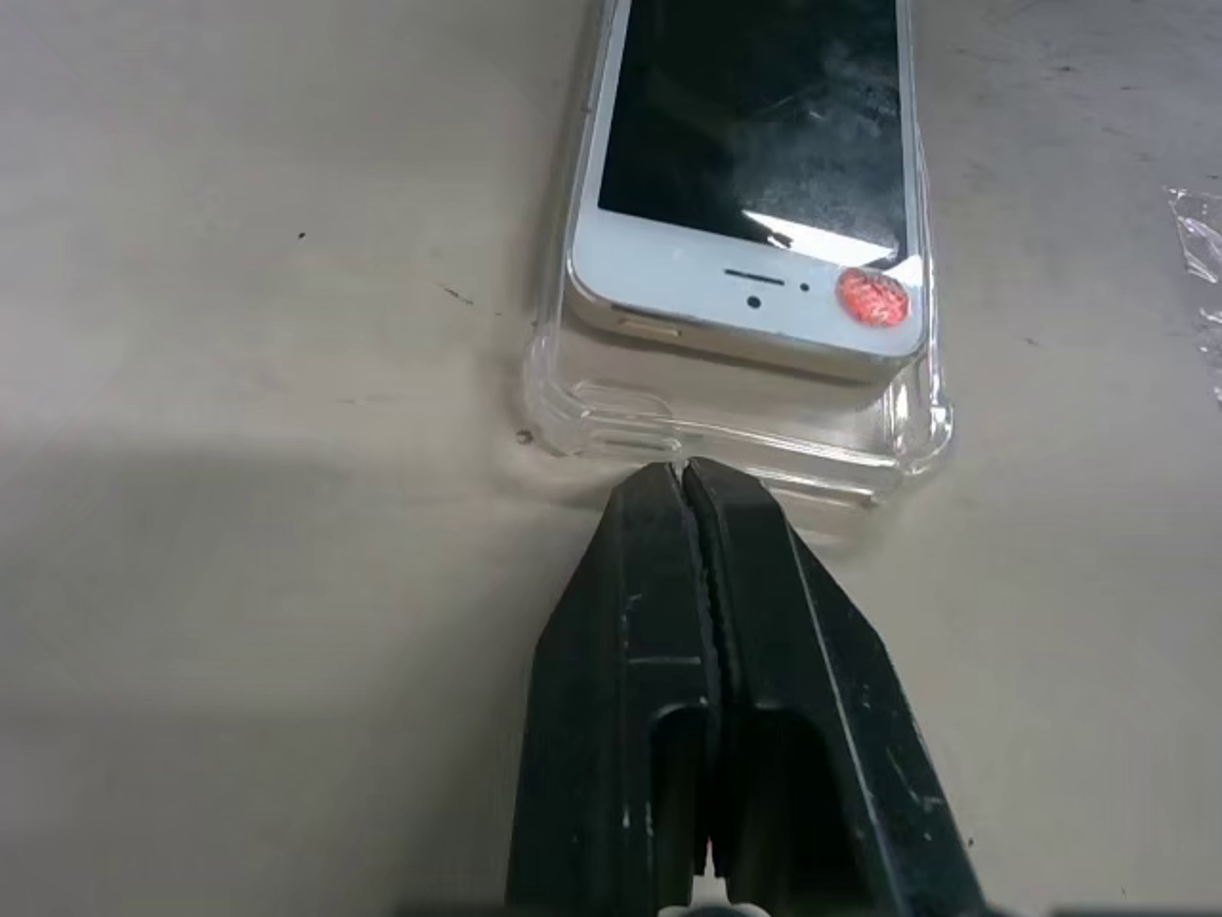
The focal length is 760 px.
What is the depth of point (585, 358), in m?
0.109
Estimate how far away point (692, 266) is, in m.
0.110
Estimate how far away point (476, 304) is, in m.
0.111
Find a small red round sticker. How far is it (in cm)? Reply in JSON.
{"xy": [873, 295], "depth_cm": 11.4}
